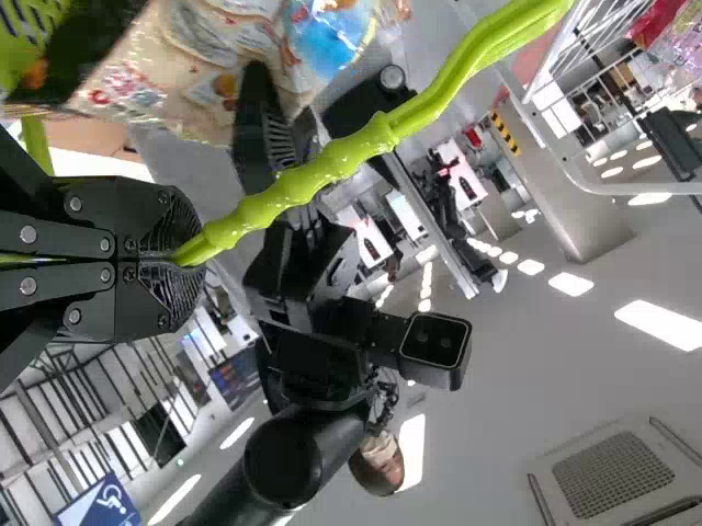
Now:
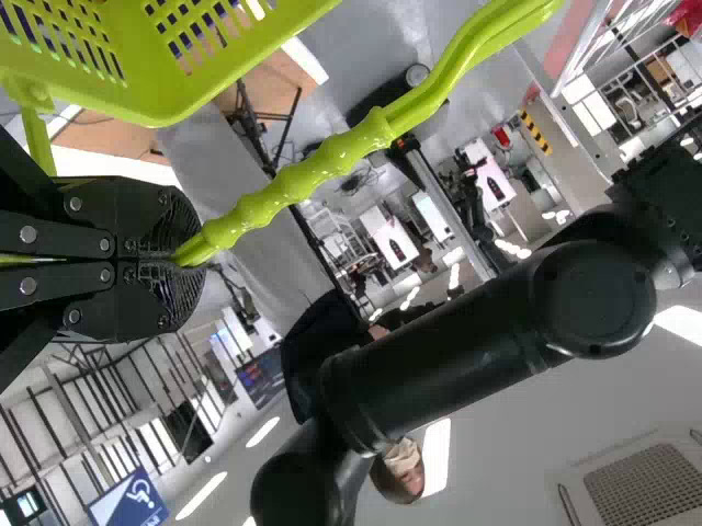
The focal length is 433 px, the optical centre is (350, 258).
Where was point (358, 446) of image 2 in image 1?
moved
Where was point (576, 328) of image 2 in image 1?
moved
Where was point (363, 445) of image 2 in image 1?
moved
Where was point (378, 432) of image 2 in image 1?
moved
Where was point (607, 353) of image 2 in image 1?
moved
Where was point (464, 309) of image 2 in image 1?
moved
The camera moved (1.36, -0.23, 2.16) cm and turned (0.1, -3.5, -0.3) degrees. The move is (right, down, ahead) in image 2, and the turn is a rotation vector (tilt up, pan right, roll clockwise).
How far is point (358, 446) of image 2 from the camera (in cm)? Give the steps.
In image 1: it moved, so can't triangulate
Depth by eye ~ 33.1 cm
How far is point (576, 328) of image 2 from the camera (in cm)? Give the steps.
In image 1: it moved, so can't triangulate
Depth by eye ~ 27.2 cm
